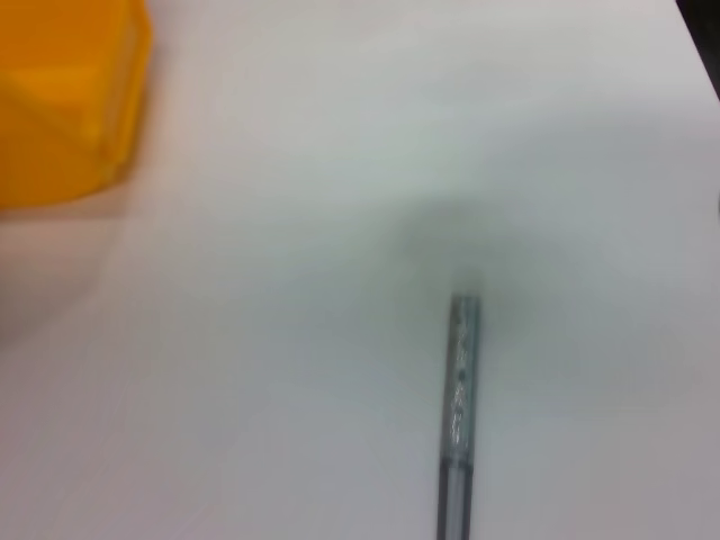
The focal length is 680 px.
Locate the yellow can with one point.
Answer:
[62,101]

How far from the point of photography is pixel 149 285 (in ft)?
1.19

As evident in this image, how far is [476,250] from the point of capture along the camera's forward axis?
1.174 feet

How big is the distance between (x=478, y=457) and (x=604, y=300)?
0.10 meters

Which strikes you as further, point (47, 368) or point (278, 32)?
point (278, 32)

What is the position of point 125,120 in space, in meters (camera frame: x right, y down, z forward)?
(-0.122, -0.082, 0.372)

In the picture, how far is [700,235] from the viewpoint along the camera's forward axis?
351 millimetres

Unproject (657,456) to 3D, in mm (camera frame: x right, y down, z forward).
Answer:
(129, 78, 293)

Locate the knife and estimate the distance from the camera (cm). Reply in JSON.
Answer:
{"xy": [460, 406], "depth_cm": 31.0}

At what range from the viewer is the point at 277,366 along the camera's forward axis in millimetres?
331

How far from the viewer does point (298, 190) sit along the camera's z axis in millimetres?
390

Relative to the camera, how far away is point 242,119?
42.6 cm

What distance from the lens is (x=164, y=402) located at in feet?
1.07

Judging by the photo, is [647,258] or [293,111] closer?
[647,258]

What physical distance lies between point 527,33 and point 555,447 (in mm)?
276

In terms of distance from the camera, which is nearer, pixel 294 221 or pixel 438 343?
pixel 438 343

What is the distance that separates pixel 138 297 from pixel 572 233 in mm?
228

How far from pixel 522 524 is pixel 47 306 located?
25.7 centimetres

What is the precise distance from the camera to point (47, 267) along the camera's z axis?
14.76 inches
